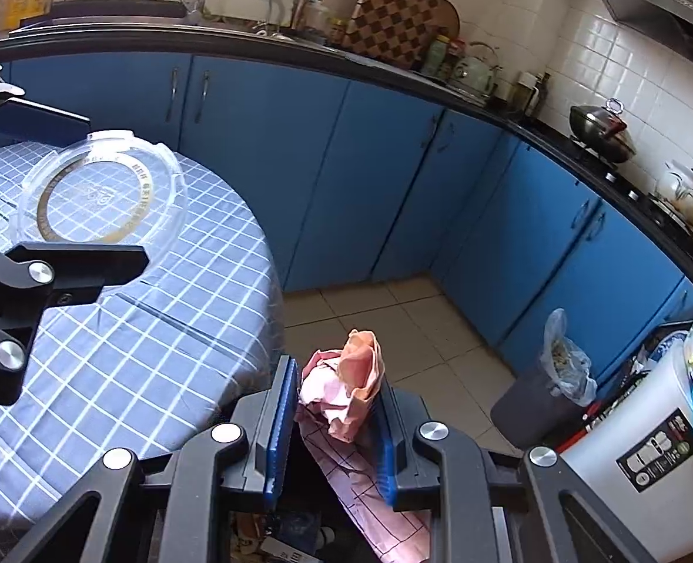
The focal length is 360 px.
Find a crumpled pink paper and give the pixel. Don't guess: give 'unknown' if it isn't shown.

(350,379)

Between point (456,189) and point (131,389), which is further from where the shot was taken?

Point (456,189).

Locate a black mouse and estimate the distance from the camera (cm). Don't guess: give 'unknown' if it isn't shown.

unknown

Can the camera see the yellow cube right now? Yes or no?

No.

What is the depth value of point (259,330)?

30.8 centimeters.

